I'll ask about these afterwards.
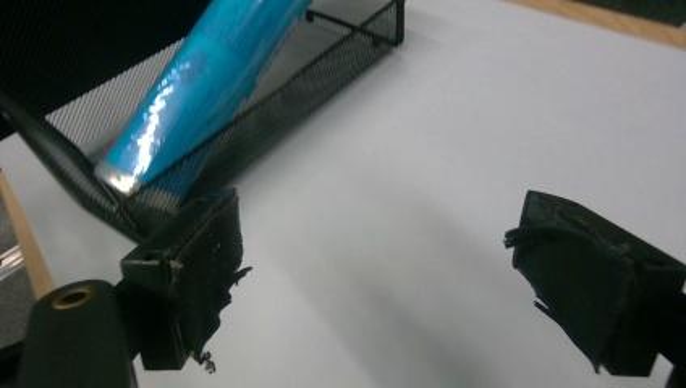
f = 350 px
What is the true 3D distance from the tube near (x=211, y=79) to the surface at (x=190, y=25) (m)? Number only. 0.247
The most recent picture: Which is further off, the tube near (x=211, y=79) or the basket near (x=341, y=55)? basket
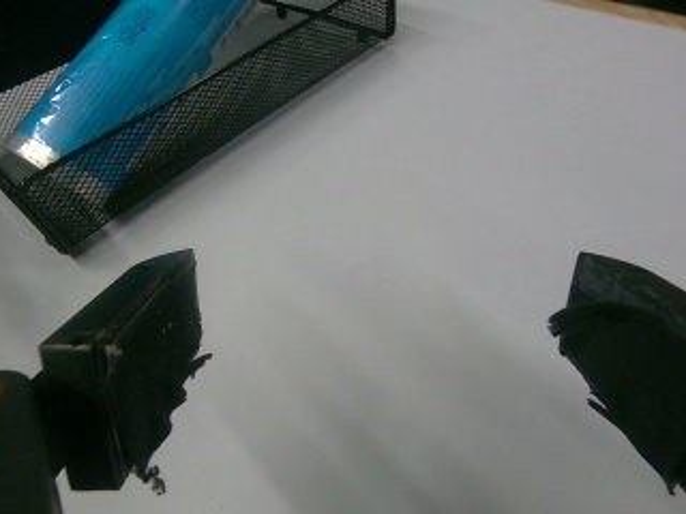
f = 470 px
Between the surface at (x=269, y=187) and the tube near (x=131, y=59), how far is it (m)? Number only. 0.105
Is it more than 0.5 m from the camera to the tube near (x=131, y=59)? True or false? false
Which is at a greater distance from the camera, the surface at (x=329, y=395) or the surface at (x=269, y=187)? surface at (x=269, y=187)
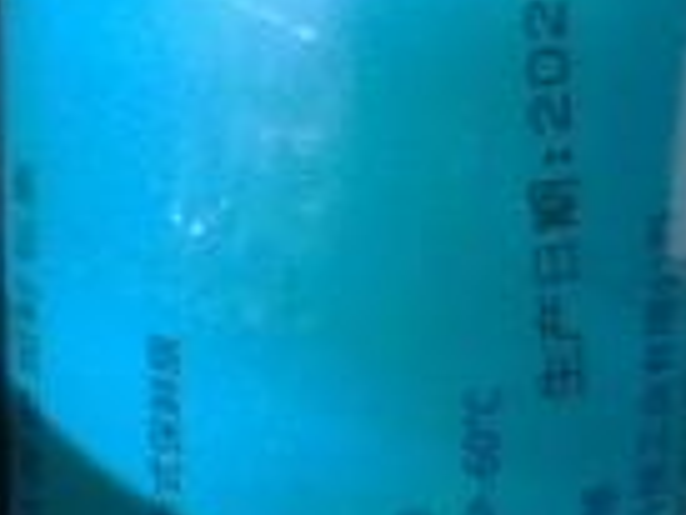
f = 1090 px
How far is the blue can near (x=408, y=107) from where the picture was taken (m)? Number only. 0.054
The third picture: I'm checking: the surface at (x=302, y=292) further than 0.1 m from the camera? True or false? false
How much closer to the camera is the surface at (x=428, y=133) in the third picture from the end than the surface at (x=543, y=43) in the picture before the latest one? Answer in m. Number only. 0.073
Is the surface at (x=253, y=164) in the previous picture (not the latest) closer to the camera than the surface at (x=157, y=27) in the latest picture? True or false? false
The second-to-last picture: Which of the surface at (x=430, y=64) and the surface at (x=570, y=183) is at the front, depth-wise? surface at (x=570, y=183)
